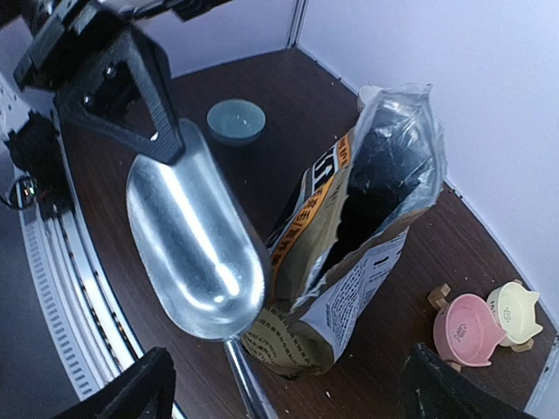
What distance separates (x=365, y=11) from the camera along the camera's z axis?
62.2 centimetres

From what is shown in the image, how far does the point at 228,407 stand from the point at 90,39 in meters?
0.425

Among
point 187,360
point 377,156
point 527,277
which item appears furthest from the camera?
point 527,277

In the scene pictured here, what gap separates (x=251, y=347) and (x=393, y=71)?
26.93 inches

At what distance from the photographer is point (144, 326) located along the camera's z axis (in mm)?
373

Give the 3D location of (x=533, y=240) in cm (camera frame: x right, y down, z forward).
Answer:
(58.2, 7.7, 52.0)

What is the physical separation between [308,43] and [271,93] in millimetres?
304

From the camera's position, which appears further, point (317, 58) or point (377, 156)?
point (317, 58)

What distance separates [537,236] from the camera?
508mm

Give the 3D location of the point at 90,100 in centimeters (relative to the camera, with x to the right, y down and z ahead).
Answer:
(-11.0, -6.1, 13.6)

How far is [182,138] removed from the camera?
0.150m

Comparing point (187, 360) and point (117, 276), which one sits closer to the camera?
point (187, 360)

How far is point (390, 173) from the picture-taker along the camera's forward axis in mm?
279

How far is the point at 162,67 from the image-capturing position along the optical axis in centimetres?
15.9

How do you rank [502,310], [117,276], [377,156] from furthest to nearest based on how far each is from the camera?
1. [502,310]
2. [117,276]
3. [377,156]

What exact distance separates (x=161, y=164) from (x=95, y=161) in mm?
463

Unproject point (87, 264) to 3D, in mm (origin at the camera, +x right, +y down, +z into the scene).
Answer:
(-314, 90, 397)

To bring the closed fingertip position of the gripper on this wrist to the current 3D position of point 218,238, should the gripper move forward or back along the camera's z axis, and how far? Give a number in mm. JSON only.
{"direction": "forward", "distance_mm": 50}

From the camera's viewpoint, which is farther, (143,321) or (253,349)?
(143,321)

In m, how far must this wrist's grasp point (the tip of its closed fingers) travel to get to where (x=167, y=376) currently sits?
0.044

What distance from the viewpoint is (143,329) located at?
370 mm

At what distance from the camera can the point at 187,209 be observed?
0.147m

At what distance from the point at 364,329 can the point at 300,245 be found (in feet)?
1.027

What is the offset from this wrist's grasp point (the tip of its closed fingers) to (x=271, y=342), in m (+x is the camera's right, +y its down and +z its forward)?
(-0.015, 0.081, 0.185)

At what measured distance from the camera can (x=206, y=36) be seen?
663 mm

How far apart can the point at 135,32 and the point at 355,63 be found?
729 millimetres

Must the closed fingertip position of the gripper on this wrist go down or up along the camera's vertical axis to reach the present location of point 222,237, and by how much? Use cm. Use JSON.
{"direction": "up", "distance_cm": 4.0}
